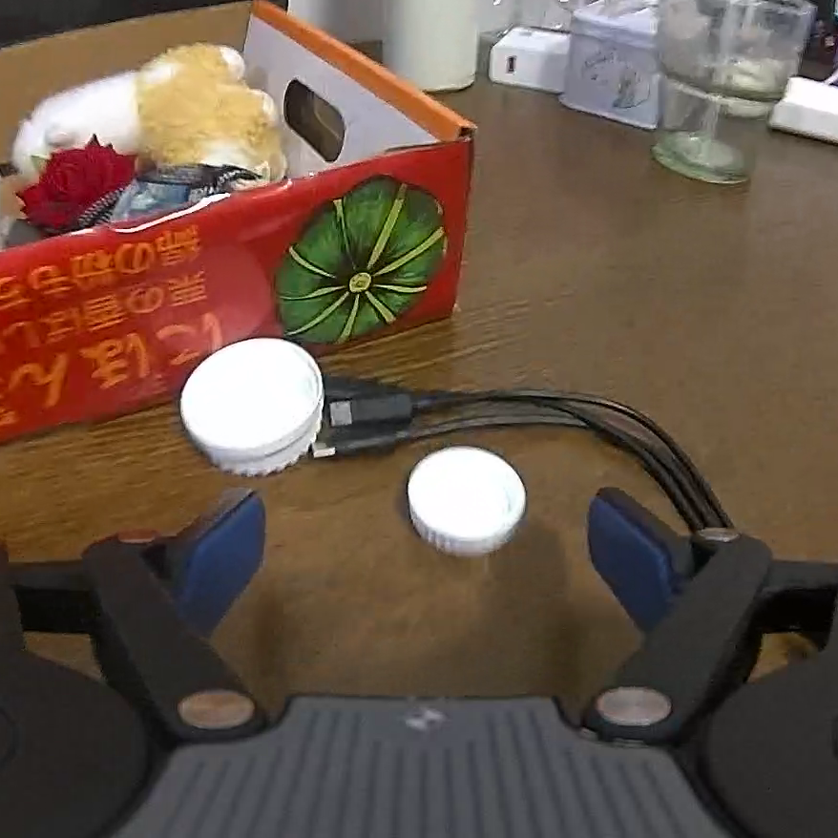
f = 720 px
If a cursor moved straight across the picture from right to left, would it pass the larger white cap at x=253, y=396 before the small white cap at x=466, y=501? no
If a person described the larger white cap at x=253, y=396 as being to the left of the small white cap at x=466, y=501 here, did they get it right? yes
